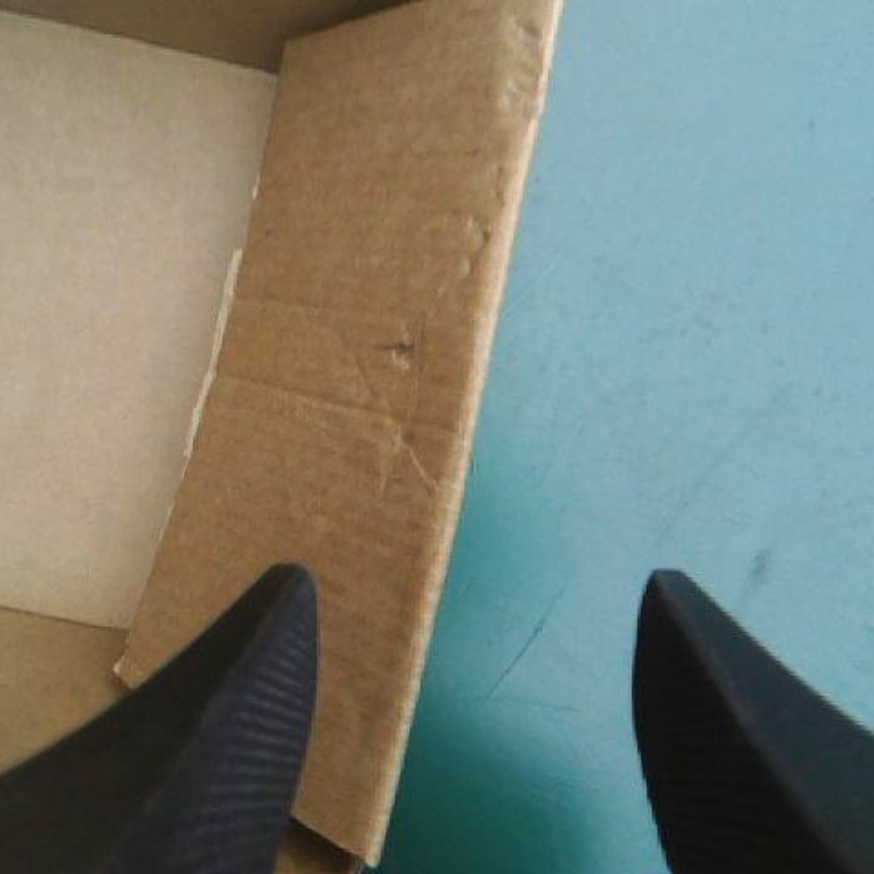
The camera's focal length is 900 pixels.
The box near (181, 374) is located 177 mm from the end effector's fingertips.
